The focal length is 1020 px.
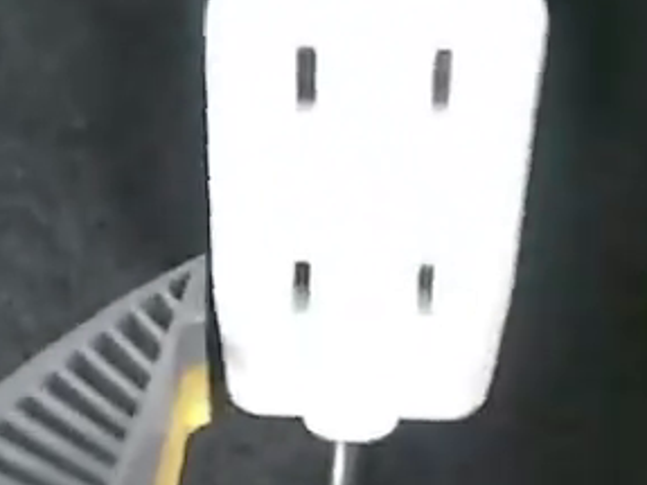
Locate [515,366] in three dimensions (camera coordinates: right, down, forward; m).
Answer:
(0.024, 0.015, 0.132)

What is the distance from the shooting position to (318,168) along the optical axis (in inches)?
3.73

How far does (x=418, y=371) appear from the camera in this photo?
0.107 m

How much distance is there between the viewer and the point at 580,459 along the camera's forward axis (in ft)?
0.454

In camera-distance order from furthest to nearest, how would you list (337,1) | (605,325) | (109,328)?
(605,325) → (109,328) → (337,1)

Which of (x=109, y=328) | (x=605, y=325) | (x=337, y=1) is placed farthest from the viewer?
(x=605, y=325)

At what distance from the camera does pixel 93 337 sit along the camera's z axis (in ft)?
0.351

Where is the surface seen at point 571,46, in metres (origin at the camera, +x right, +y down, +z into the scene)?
(0.027, -0.022, 0.114)

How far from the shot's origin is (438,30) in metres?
0.088

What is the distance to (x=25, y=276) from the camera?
12.3 centimetres

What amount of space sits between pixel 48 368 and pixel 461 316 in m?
0.041

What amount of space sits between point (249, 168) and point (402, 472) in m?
0.059

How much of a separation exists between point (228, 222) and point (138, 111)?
24 millimetres

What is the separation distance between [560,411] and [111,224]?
61 mm

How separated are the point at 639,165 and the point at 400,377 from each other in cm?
3.9

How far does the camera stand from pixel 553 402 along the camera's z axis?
0.441 feet

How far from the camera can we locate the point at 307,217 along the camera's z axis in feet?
0.320

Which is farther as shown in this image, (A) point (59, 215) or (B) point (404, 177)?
(A) point (59, 215)

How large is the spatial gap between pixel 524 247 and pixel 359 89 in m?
0.042

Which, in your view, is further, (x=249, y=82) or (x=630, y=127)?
(x=630, y=127)

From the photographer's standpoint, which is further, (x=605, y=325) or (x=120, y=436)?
(x=605, y=325)

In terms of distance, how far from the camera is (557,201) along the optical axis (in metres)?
0.122

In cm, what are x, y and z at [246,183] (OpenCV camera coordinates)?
(-0.7, -0.5, 9.5)
